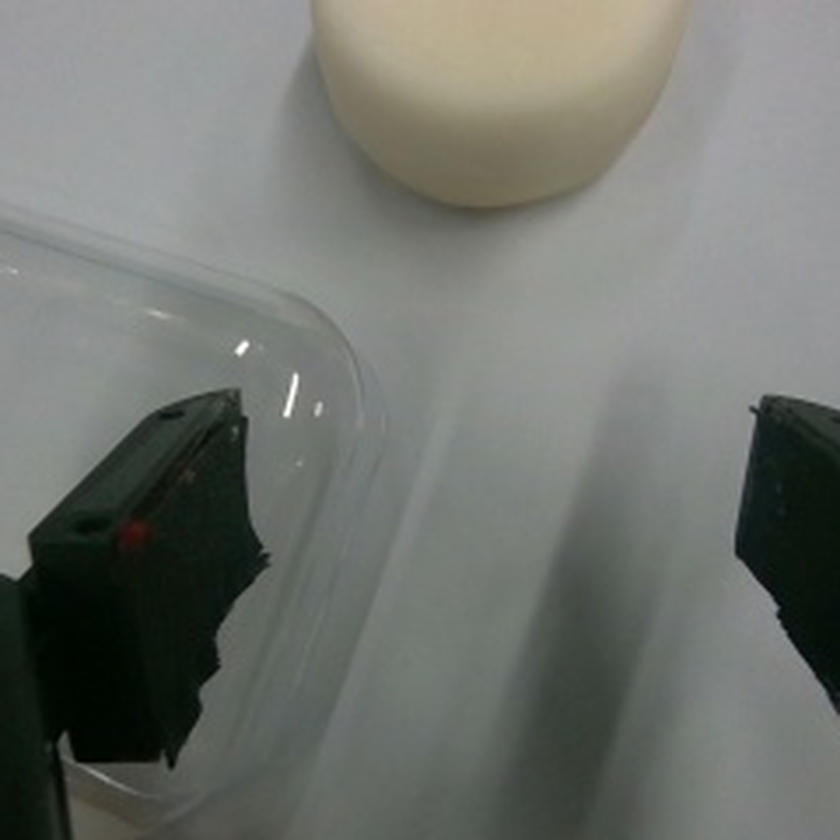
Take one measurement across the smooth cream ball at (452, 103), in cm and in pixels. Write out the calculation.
True span: about 5.4 cm
Edges: (334, 103), (652, 103)
Span in the image = 652 - 334 = 318 px
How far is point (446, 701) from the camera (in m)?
0.140
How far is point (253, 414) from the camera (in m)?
0.152
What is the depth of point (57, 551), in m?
0.066
